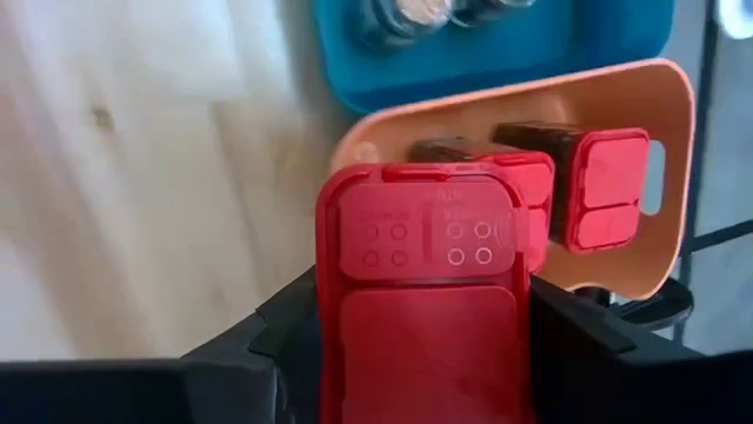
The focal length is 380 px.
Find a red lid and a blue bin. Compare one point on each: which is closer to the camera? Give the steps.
Red lid: at (421, 276), depth: about 8.1 cm
Blue bin: at (568, 35), depth: about 26.4 cm
Comparison: 8.1 < 26.4
Closer to the camera: red lid
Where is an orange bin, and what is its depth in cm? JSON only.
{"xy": [633, 94], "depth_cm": 21.7}
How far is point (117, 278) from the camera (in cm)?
22.5
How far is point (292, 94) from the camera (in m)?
0.226
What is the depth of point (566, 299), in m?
0.080
